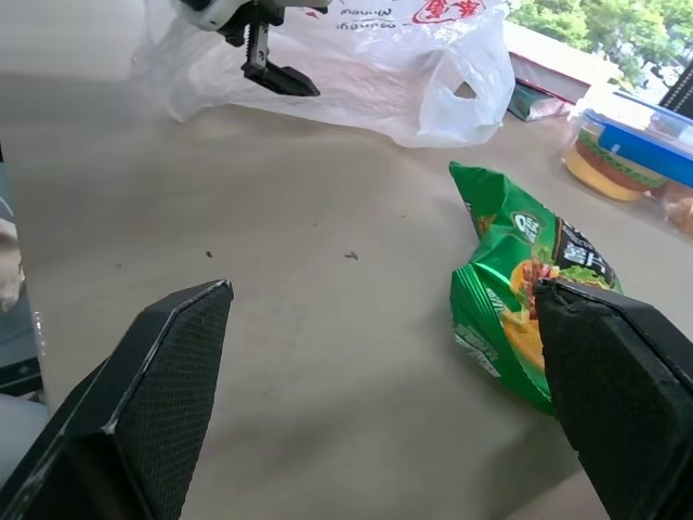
camera to pixel (310, 51) distance pls
1) 14 inches
2) 27 inches
Answer: 1
I'd like the distance from the camera to pixel (384, 199).
1) 59 inches
2) 12 inches
3) 27 inches
Answer: 2
Along the viewing direction, how far away is pixel (519, 454)?
1) 7 inches
2) 3 inches
Answer: 1
which is nearer, pixel (478, 362) or pixel (180, 379)
1) pixel (478, 362)
2) pixel (180, 379)
Answer: 2
I'd like the distance from the camera to pixel (601, 456).
1) 5 inches
2) 2 inches
3) 3 inches
Answer: 3
